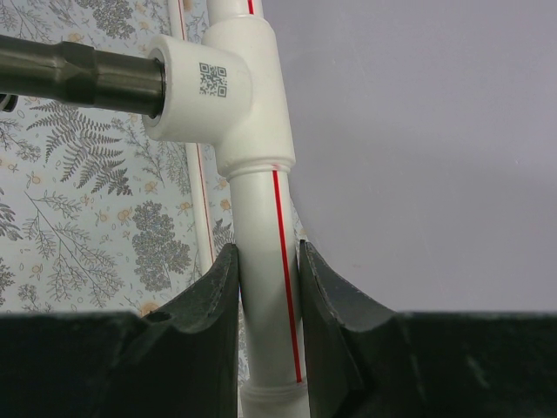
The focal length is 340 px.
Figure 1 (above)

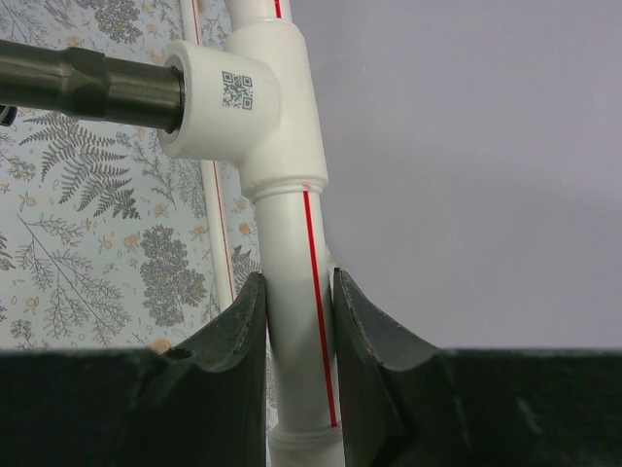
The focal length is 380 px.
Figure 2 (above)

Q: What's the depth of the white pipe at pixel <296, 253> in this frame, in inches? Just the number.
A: 5.2
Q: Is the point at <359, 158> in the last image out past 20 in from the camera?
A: Yep
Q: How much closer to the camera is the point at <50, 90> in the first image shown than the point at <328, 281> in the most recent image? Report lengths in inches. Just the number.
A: 1.4
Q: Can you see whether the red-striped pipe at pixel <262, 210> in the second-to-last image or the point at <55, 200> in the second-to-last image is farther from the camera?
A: point at <55, 200> in the second-to-last image
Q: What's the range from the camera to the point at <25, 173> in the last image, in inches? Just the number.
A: 16.0
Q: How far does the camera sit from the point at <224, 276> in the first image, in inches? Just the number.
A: 4.1
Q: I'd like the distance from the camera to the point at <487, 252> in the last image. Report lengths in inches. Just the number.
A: 21.7
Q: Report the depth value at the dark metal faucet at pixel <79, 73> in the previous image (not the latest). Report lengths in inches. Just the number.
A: 4.1
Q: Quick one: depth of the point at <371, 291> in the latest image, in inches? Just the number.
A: 28.1
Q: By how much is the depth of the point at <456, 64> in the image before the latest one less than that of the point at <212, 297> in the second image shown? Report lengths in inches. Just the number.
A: 3.4
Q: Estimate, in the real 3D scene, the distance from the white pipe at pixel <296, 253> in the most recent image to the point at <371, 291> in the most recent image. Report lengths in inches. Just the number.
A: 23.7
